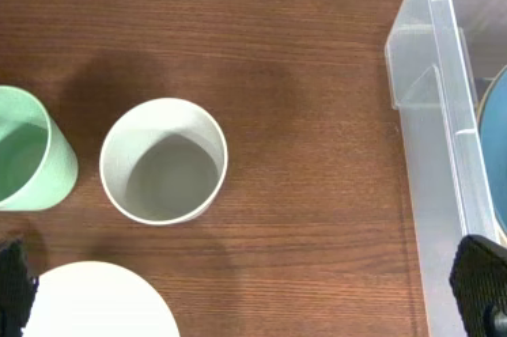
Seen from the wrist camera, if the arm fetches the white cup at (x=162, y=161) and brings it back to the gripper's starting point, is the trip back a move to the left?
No
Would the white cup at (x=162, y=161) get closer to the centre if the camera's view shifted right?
No
